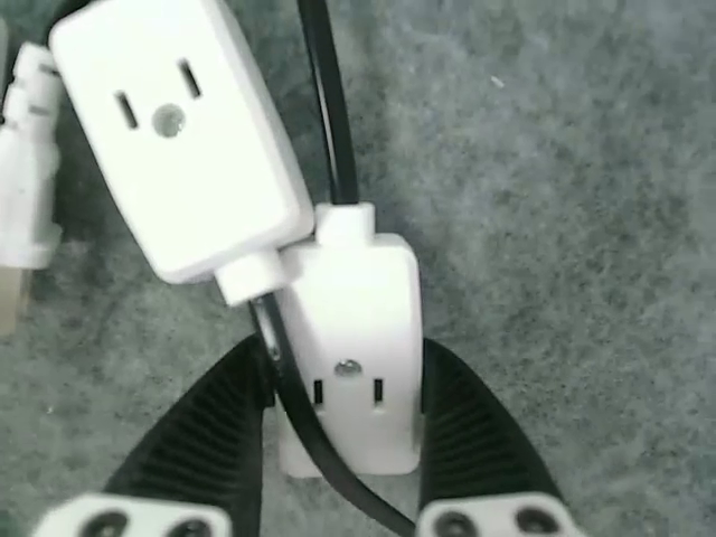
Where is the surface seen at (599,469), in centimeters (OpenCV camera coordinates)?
(6.4, 5.5, 14.0)

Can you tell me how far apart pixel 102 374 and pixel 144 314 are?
20mm

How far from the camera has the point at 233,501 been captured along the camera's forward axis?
8.4cm

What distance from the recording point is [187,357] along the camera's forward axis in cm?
13.1

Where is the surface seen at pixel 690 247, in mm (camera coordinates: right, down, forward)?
(81, -5, 127)

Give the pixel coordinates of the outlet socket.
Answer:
(349, 329)

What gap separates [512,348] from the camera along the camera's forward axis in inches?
5.15

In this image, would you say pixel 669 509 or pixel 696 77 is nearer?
pixel 696 77

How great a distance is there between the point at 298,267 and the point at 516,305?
0.056m

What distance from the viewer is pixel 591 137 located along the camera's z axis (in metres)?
0.119

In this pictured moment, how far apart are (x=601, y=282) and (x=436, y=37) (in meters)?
0.072

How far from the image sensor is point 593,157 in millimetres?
121

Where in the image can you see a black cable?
(293, 417)

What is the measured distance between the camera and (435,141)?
11.8 centimetres

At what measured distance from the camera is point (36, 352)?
12.8 cm

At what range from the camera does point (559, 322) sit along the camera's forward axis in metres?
0.130

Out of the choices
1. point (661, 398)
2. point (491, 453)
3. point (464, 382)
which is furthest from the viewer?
point (661, 398)

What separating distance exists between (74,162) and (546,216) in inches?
4.47

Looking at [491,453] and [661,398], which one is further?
[661,398]
